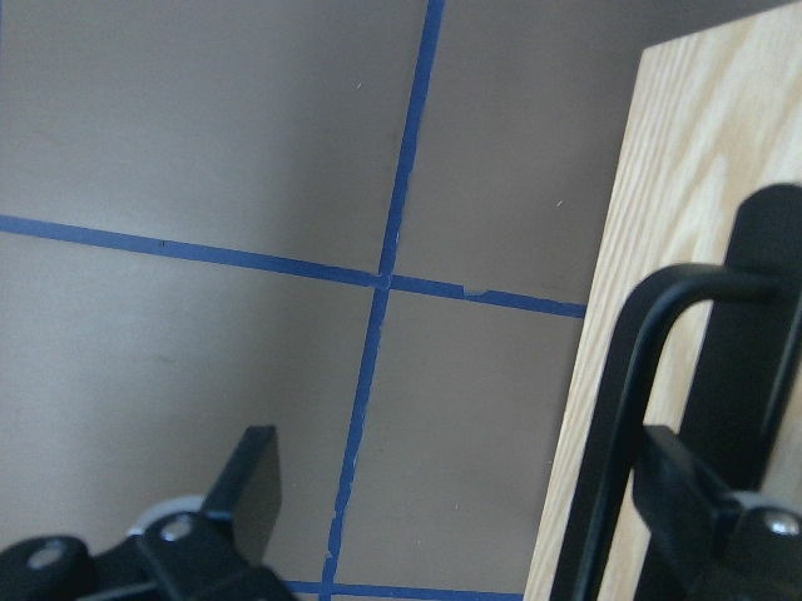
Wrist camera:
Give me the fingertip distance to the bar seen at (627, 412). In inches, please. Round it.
Around 2 in

